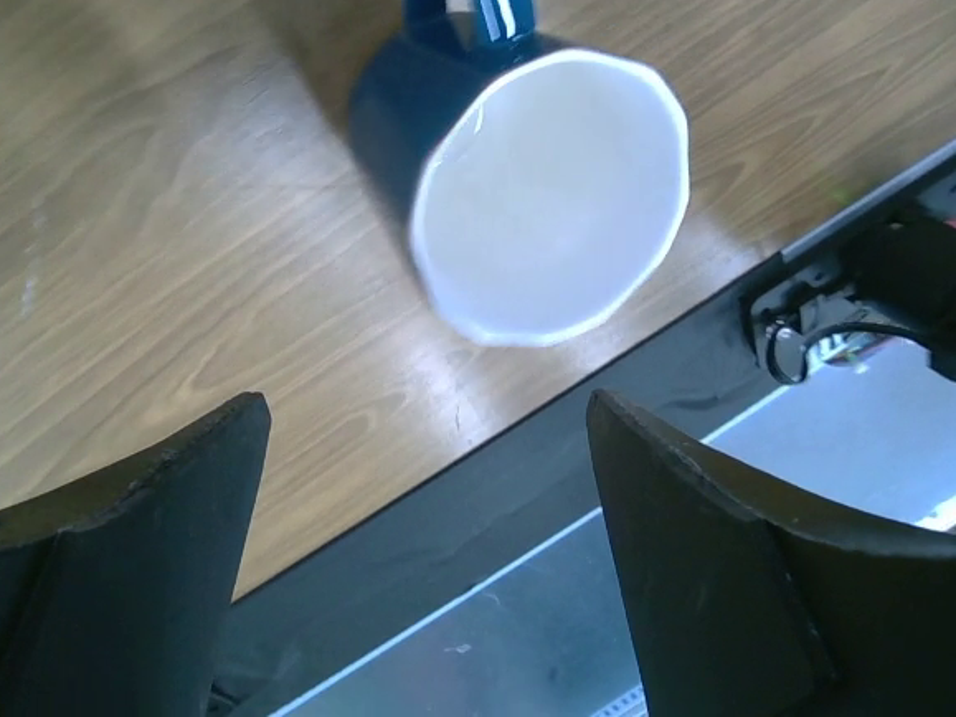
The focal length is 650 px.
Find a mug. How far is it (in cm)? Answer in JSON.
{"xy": [524, 151], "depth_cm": 16.4}
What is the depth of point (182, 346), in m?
0.28
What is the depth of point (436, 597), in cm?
45.2
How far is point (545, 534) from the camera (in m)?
0.46
